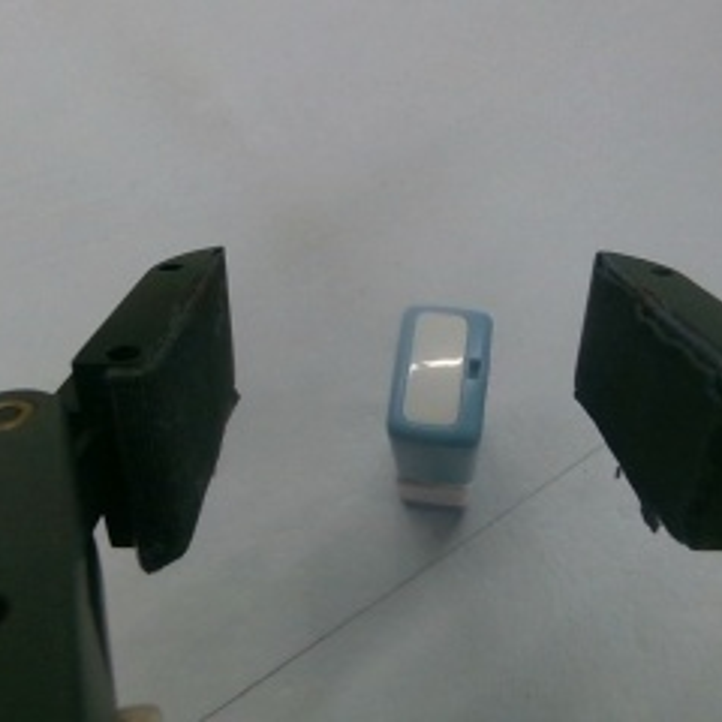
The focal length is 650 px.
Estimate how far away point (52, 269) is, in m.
0.18
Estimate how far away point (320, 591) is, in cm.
14.2
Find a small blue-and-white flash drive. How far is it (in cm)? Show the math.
Location: (446, 335)
Edges: (392, 401), (482, 411)
Span in the image = sqrt((482 - 392)**2 + (411 - 401)**2) = 91 px
True span ~ 1.3 cm
Distance from the camera = focal length * true span / span in the image = 650 * 1.3 / 91 = 9.3 cm
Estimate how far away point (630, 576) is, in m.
0.14
